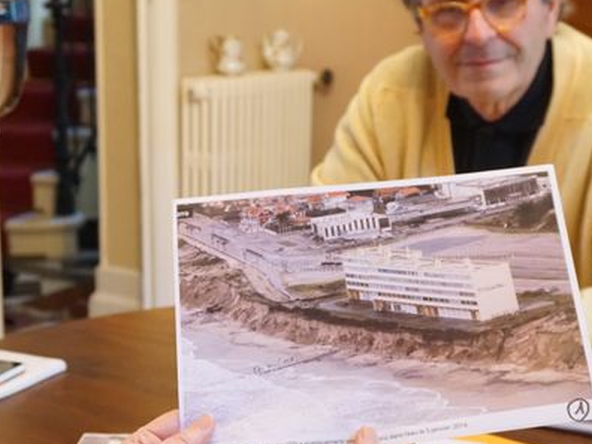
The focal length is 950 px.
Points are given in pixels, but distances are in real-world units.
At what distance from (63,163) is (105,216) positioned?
4.14 ft

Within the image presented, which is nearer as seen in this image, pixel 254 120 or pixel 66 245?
pixel 254 120

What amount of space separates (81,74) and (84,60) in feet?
0.33

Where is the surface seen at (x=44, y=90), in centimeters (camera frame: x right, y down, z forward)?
(-143, -75, 538)

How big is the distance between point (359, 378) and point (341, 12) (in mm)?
2956

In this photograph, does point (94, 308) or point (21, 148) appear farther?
point (21, 148)

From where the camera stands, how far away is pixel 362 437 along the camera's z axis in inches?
31.4

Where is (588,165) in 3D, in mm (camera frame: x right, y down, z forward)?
(481, -94, 1584)

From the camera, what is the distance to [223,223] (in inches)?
34.6

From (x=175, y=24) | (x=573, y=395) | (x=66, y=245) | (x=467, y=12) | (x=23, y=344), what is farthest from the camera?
(x=66, y=245)

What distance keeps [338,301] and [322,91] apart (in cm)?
297

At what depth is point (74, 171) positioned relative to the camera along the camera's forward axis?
15.6ft

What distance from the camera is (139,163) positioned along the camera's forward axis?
3414mm

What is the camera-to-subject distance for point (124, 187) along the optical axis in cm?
351

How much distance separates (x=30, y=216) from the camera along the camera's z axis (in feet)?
15.5

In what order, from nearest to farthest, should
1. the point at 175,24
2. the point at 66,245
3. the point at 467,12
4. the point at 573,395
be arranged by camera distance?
the point at 573,395 → the point at 467,12 → the point at 175,24 → the point at 66,245

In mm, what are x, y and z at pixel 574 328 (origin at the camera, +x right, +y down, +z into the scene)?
(249, 95, 858)

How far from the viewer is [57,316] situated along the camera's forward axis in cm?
370

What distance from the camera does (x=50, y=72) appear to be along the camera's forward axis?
5610 millimetres

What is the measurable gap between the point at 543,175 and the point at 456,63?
0.75 metres

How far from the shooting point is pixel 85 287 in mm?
4064

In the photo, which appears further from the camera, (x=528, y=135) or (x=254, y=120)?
(x=254, y=120)

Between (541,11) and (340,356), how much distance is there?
3.24 feet
